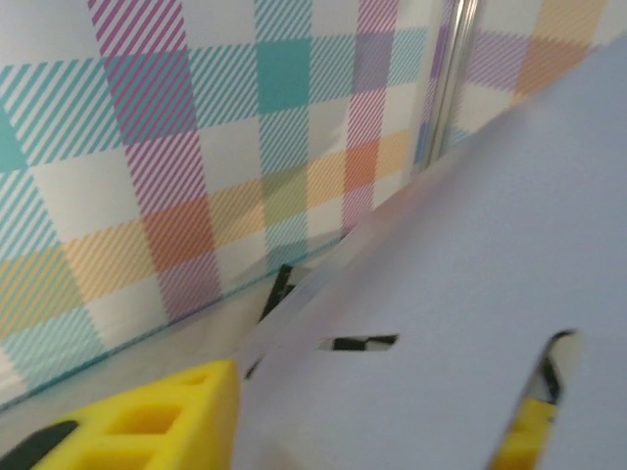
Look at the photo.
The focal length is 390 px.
Seen from the camera, pixel (168,249) lies at a depth of 502 mm.
Seen from the camera, pixel (292,70) lies at a depth of 509 mm.
Seen from the camera, pixel (102,144) lies at a depth of 393 mm.
Seen from the camera, pixel (320,93) lies at a depth of 560 mm.
Seen from the camera, pixel (39,383) lies at a depth of 458 mm.
